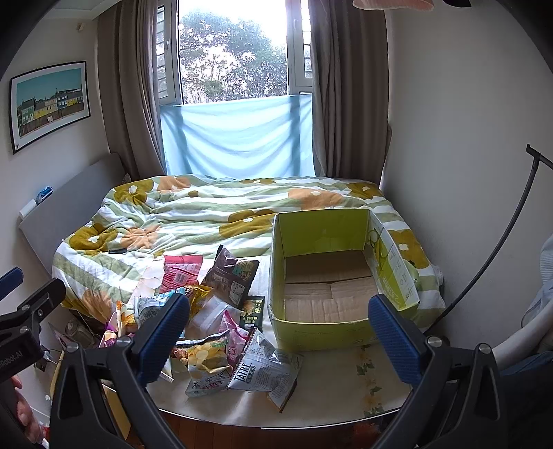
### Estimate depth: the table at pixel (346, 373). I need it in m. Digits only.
0.312

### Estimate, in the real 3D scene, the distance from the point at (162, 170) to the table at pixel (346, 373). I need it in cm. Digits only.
175.4

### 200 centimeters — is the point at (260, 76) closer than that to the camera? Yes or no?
yes

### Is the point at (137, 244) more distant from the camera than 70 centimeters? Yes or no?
yes

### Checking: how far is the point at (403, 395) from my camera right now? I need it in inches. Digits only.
9.8

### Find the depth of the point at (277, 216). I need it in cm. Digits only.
52.2

